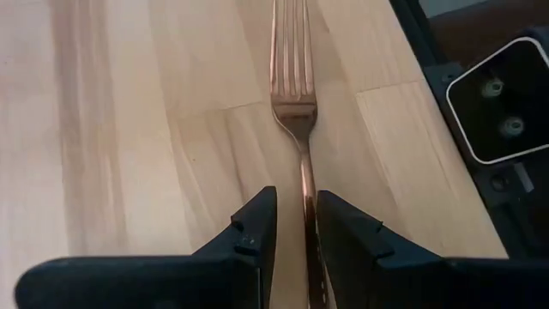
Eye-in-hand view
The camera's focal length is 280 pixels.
So how far away from us is the fork at x=292, y=94 in this picture?
Answer: Approximately 13.6 centimeters
Camera-to-pixel x=270, y=198 range?
Answer: Approximately 9.5 centimeters
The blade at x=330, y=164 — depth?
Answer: No blade in view, so I can't say.
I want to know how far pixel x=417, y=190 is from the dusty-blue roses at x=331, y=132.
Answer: I don't see the dusty-blue roses anywhere in the frame.
